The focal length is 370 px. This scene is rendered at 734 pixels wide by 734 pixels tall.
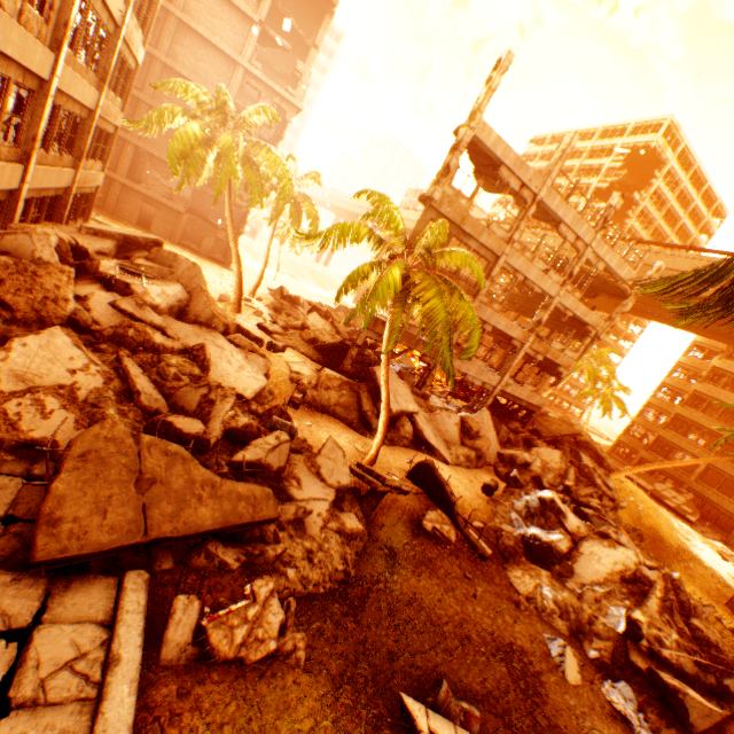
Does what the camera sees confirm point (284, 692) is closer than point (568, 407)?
Yes

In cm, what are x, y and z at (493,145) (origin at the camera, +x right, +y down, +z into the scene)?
(543, -950, 1572)

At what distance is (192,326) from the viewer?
42.7 feet

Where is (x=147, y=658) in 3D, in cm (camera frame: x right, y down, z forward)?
(-284, 377, 475)

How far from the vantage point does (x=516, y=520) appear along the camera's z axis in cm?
1399

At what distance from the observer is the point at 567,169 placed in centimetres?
6009

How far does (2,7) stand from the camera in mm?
7266

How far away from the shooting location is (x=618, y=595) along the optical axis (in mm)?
11312

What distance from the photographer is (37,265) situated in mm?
8773

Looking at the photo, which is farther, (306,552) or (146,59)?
(146,59)

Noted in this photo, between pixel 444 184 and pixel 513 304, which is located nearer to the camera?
pixel 444 184

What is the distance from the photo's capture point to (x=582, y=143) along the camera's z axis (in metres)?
59.0

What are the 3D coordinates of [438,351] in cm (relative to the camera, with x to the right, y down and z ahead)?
(202, -44, 1034)

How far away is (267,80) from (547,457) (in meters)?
35.1

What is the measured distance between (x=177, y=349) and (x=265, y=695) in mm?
8679

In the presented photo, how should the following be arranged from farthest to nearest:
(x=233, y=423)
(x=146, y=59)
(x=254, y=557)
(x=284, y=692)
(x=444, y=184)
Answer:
(x=146, y=59), (x=444, y=184), (x=233, y=423), (x=254, y=557), (x=284, y=692)

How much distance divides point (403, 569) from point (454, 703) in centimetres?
320

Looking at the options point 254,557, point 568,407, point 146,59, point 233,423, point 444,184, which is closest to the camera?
point 254,557

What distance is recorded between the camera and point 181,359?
1034 cm

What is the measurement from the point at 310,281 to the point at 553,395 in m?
52.7

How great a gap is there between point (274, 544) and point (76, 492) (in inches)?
152

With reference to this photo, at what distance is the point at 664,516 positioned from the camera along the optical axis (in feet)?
96.6

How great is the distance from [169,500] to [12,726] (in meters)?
2.80
